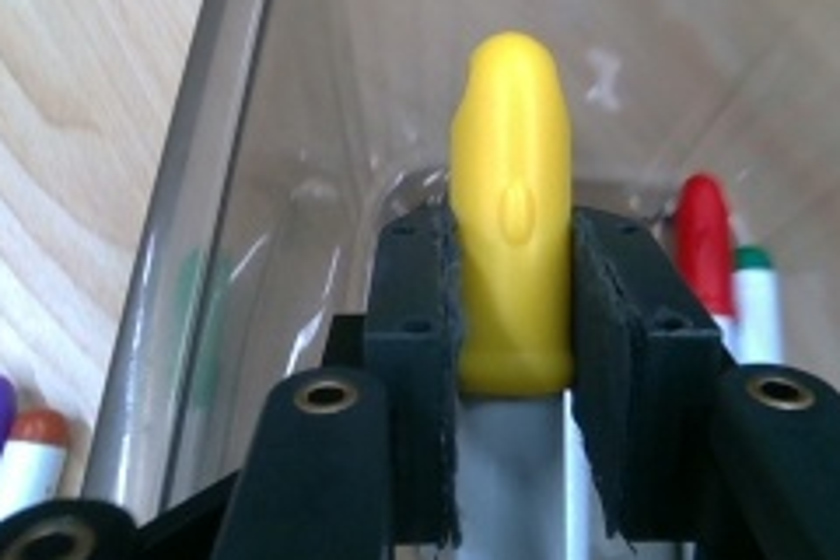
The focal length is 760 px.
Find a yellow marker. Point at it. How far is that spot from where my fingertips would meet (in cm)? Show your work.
Where the fingertips would meet: at (506, 262), depth ≈ 11.2 cm
Yellow marker: at (512, 131), depth ≈ 11.0 cm
Ahead = object depth − fingertip depth = 11.0 − 11.2 = -0.2 cm
Right of the fingertips ≈ 0.1 cm
Down from the fingertips ≈ -1.9 cm
Distance = √(ahead² + right² + down²) = √((-0.2)² + 0.1² + (-1.9)²) = 1.9 cm
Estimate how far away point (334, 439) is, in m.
0.063
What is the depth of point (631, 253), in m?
0.090
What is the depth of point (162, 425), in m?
0.093
